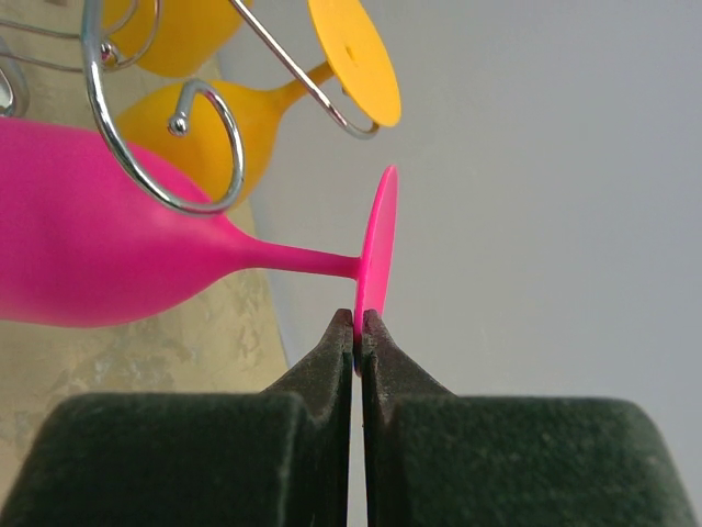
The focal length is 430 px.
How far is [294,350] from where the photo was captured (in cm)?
62.7

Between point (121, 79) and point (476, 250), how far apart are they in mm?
423

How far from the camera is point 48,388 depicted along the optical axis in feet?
1.22

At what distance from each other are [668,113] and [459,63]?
0.19 metres

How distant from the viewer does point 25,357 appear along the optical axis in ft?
1.18

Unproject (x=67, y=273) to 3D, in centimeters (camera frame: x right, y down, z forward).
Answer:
(-9.9, 0.2, 14.4)

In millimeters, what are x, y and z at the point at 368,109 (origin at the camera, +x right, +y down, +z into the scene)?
(4, -72, 194)

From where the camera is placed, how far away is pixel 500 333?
1.574ft

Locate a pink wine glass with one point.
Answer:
[100,253]

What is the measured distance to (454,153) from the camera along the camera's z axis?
45.7 centimetres

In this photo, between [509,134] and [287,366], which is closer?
[509,134]

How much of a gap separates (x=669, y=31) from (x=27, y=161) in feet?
1.47

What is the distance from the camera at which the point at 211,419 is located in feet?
0.11

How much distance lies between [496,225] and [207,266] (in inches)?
14.15

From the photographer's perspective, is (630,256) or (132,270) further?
(630,256)

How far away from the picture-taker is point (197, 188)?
0.17 metres

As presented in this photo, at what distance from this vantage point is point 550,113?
404 mm
